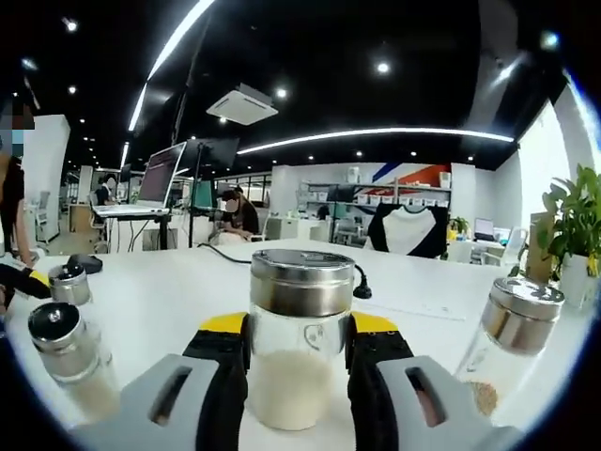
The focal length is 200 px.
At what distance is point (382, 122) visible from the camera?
347.9 centimetres

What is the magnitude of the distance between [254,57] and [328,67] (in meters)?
1.04

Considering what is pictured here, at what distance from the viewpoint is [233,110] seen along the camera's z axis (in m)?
2.77

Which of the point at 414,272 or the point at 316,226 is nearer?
the point at 414,272

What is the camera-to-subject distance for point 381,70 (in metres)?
1.60

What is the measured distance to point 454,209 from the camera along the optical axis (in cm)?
353.0

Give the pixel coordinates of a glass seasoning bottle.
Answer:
[300, 376]

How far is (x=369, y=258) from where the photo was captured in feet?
2.31

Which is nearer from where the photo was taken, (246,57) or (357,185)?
(246,57)

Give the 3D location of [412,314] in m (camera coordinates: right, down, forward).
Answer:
(0.189, 0.148, 0.264)

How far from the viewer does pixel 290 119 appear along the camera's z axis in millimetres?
3863

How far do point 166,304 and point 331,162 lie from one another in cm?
591.6

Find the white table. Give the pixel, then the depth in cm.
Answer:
(169,302), 23.9 cm

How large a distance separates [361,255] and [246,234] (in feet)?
5.49

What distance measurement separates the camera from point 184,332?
0.18 metres

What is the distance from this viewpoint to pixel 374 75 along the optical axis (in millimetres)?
2139

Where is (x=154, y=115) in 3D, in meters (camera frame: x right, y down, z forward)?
(-3.098, -2.366, 2.932)

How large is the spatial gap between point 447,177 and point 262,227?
4.33m

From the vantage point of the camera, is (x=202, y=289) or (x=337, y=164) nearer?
(x=202, y=289)
